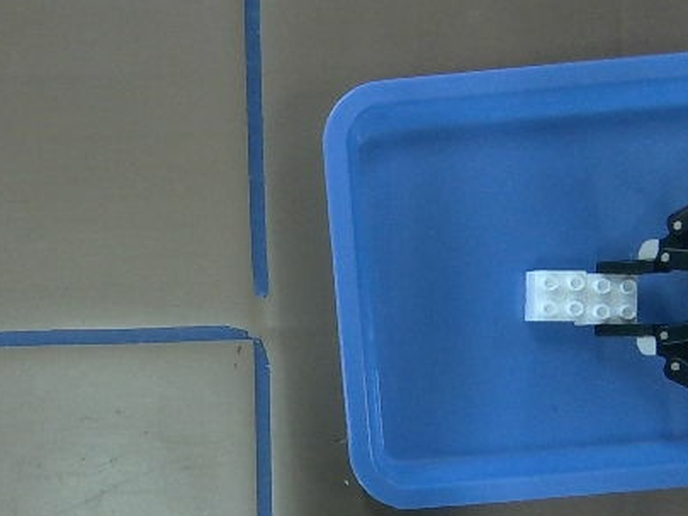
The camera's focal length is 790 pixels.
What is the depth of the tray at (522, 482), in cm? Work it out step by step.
Physical span ≈ 26.3 cm
Edges: (552, 67), (586, 493)
Span in the image = sqrt((586 - 552)^2 + (493 - 67)^2) = 427 px
Distance = focal length * physical span / span in the image = 790 * 26.3 / 427 = 48.7 cm
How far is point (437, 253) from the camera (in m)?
0.515
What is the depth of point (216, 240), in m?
0.520
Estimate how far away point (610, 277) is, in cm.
49.2
